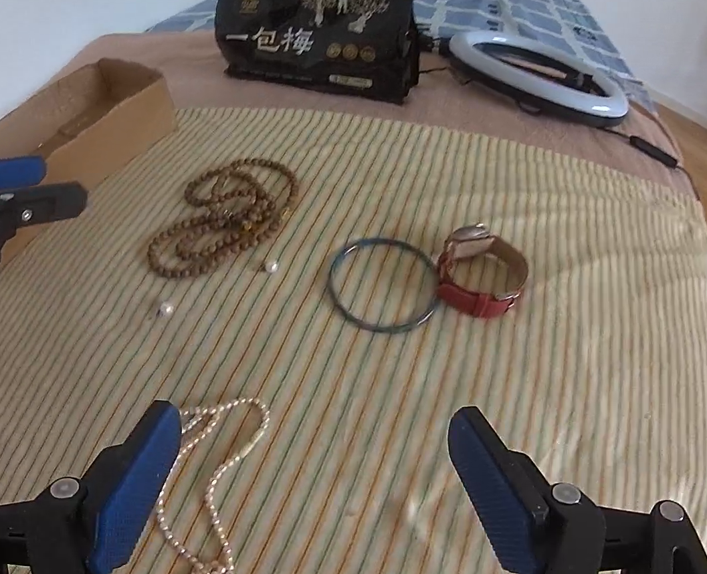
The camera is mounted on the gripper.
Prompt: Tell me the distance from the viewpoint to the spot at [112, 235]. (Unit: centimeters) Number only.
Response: 28.5

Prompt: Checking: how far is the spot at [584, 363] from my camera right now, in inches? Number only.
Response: 8.9

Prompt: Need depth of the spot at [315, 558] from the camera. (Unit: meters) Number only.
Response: 0.166

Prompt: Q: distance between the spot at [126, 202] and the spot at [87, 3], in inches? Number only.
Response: 23.7

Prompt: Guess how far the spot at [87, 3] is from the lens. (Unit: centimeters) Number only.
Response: 52.2

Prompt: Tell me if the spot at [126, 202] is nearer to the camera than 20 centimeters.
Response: Nope.

